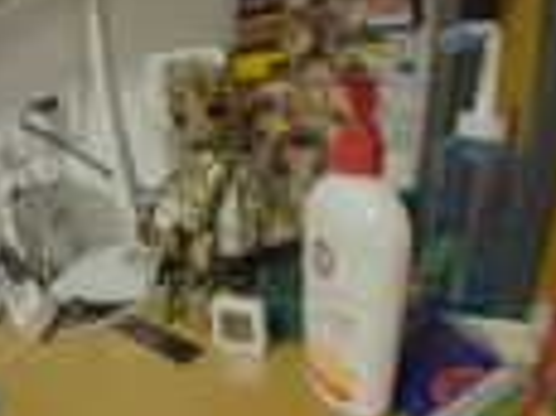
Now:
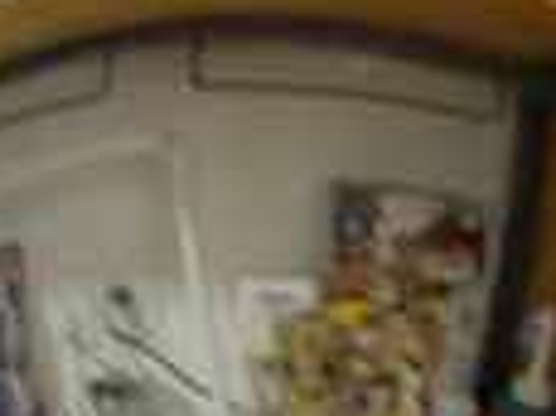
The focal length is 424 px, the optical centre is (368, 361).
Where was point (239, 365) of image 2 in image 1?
[157, 152]
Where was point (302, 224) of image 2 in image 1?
[221, 3]
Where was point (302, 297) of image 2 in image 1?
[207, 57]
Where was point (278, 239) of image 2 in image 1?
[196, 20]
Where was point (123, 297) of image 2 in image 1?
[50, 106]
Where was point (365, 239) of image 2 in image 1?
out of view
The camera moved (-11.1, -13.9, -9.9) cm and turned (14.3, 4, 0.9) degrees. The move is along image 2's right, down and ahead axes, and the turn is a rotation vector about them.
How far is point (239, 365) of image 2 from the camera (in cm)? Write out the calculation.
In image 1: (157, 152)
Lens distortion: too large to triangulate
Depth: about 53.2 cm
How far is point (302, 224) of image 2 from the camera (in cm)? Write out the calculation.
In image 1: (221, 3)
Lens distortion: too large to triangulate
Depth: about 48.4 cm
